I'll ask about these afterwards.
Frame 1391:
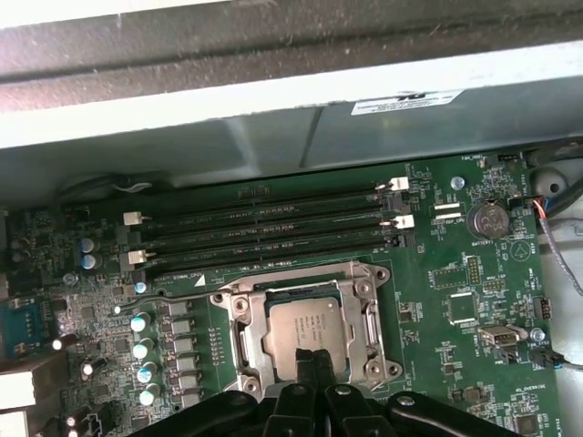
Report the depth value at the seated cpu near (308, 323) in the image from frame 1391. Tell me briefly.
Roughly 20 cm from the viewpoint.
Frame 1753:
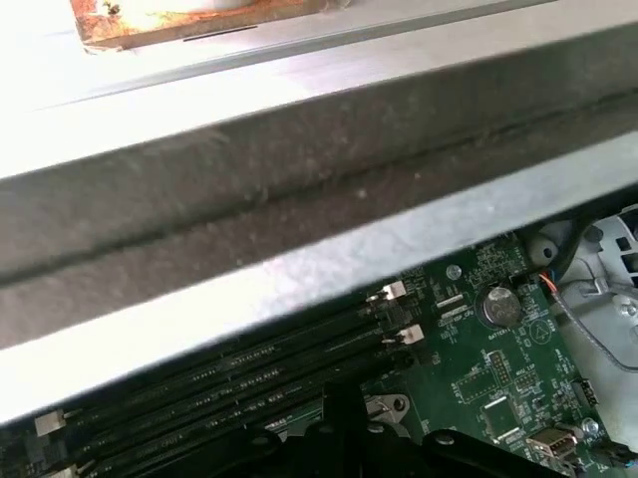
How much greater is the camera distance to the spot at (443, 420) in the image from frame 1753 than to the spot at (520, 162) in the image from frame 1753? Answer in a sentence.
The spot at (443, 420) in the image from frame 1753 is farther by 14 cm.
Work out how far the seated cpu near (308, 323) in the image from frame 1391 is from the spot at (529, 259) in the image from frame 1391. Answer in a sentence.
I'd say 14 cm.
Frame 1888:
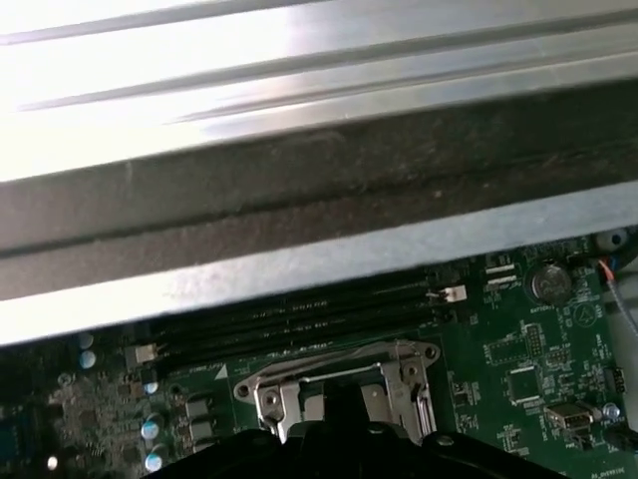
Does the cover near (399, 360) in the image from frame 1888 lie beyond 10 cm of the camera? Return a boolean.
True
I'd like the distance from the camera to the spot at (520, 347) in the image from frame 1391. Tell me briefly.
Roughly 21 cm.
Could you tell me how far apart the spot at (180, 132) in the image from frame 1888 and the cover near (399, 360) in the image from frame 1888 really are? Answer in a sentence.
It comes to 16 cm.
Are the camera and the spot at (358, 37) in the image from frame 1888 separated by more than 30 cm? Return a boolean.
False
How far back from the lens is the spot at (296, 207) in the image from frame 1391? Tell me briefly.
Somewhere near 21 cm.
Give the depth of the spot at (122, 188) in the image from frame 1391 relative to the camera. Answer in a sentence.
It's roughly 18 cm from the lens.
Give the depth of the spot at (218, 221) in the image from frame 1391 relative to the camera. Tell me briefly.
Approximately 20 cm.
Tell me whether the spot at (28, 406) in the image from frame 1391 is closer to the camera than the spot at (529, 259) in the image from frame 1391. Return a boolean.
True
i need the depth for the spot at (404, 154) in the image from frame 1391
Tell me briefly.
Estimated at 20 cm.
